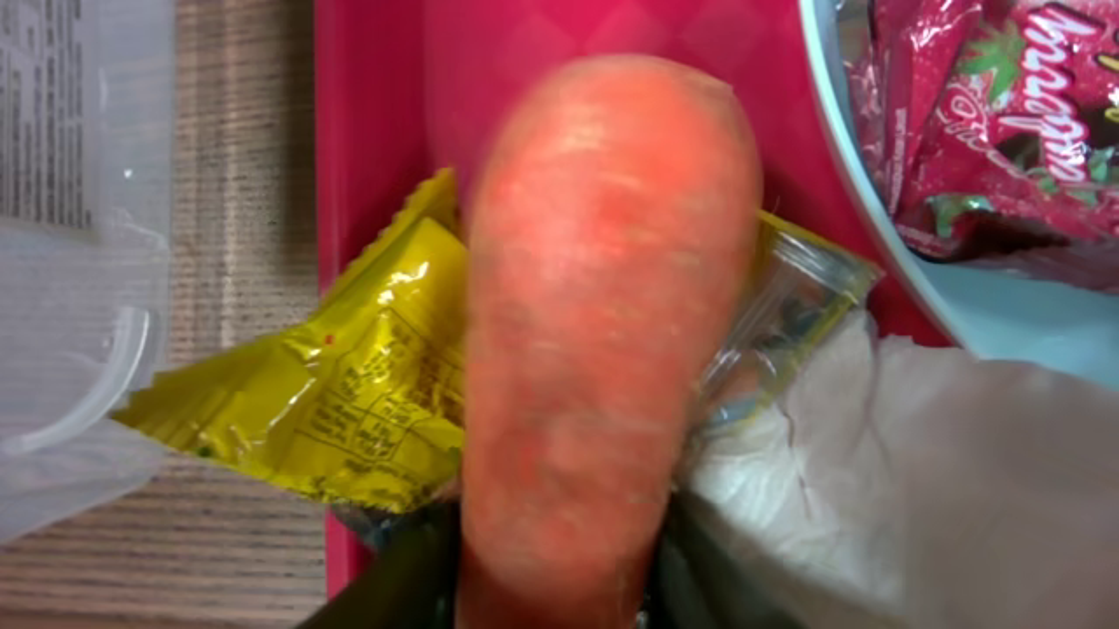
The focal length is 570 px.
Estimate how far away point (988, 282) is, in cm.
7.7
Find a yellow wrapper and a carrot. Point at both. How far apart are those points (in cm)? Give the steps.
Yellow wrapper: at (320, 409), depth ≈ 8.1 cm
Carrot: at (619, 191), depth ≈ 6.7 cm
Offset across the image ≈ 5.0 cm
Depth offset = 8.1 - 6.7 = 1.4 cm
Total distance = sqrt(offset across the image^2 + depth offset^2) = sqrt(5.0^2 + 1.4^2) = 5.2 cm
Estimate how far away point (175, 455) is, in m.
0.112
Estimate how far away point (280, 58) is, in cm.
11.5
